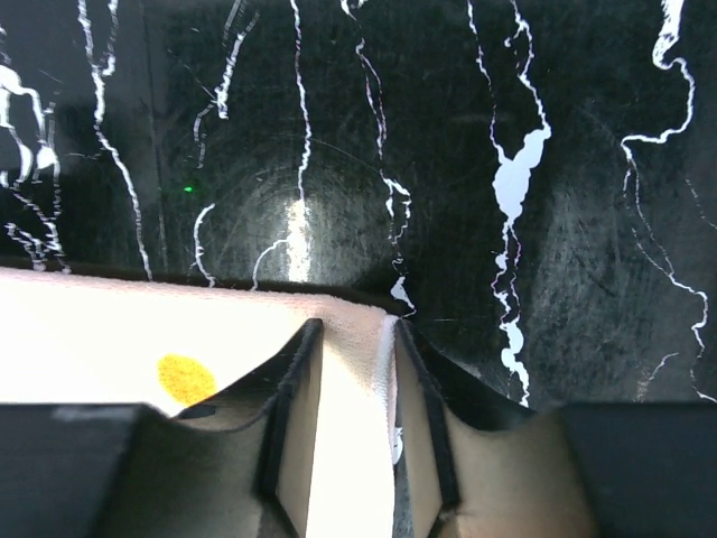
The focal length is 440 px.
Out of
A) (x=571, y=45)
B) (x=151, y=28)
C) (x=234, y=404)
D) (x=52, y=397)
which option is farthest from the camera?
(x=52, y=397)

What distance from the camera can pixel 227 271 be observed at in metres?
0.165

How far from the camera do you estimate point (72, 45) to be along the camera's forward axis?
15.5cm

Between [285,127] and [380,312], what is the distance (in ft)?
0.231

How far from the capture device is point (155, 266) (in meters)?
0.171

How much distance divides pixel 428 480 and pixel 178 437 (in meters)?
0.048

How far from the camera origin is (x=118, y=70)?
154mm

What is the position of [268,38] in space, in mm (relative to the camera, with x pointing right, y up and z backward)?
(-30, 76, -140)

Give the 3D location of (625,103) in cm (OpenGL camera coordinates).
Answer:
(7.5, 4.9, -12.4)

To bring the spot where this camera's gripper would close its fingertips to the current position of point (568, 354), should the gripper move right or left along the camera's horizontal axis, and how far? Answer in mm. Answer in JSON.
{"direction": "right", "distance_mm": 70}

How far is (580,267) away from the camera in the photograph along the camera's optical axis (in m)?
0.138

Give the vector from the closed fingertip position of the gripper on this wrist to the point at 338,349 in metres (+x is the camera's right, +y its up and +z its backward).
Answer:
(-0.007, -0.007, -0.003)

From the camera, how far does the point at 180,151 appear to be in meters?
0.156

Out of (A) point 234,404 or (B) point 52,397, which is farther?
(B) point 52,397

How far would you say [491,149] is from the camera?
0.441 ft

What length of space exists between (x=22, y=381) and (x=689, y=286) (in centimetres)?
25.6

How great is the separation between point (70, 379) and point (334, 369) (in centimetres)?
11.6

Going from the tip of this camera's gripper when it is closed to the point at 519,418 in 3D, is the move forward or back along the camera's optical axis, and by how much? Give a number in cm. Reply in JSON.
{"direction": "back", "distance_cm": 8.1}

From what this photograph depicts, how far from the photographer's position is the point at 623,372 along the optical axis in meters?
0.143

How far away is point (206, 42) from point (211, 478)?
0.468ft

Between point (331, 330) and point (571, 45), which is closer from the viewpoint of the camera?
point (571, 45)

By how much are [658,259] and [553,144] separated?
4.8cm

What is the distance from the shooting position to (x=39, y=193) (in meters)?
0.174

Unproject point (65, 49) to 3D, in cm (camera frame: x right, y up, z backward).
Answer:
(-10.7, 8.0, -15.6)

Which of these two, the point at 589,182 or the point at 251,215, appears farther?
the point at 251,215

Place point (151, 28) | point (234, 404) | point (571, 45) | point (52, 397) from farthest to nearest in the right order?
point (52, 397), point (151, 28), point (571, 45), point (234, 404)

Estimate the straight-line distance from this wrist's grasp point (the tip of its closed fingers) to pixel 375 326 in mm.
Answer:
6
